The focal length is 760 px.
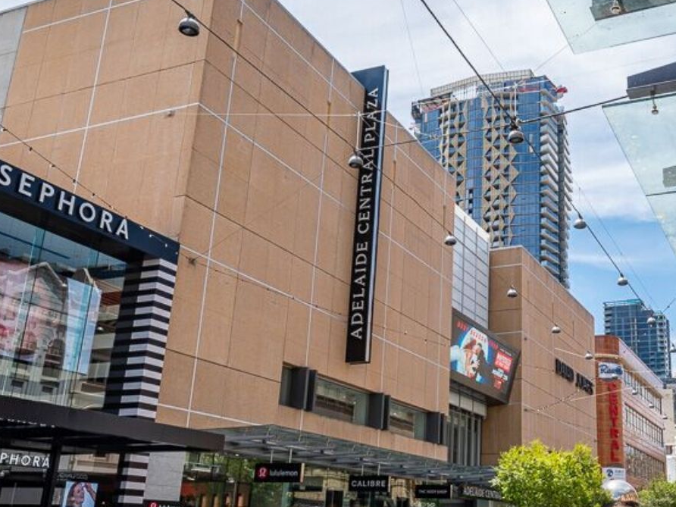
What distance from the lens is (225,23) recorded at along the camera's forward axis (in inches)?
1027

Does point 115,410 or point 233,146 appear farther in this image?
point 233,146

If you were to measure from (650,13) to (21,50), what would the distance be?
1076 inches

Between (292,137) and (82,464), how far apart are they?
12.7 m

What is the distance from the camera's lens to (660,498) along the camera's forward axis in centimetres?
5644

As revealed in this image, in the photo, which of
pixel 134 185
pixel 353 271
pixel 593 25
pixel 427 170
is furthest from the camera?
pixel 427 170

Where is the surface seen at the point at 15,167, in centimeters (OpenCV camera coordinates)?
(-720, -192, 1935)

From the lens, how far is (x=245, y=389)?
2510 cm

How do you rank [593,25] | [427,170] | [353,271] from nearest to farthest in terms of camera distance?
[593,25]
[353,271]
[427,170]

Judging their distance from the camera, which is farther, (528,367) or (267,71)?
(528,367)

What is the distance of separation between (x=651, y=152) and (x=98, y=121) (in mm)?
21219

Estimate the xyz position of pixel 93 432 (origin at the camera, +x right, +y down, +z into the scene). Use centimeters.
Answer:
(-500, 379, 1711)

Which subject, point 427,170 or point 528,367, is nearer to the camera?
point 427,170

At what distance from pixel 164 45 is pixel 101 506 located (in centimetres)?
1427

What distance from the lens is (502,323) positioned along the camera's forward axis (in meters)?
50.7

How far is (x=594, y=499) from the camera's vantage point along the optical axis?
3661 cm

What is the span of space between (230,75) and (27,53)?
27.8ft

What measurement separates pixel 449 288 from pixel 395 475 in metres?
10.8

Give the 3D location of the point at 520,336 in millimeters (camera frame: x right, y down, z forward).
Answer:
(12338, 5655, 49997)

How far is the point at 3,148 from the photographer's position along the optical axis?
29.7m

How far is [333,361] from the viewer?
96.0ft

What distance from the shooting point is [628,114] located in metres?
8.82

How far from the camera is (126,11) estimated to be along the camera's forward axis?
27.6 m
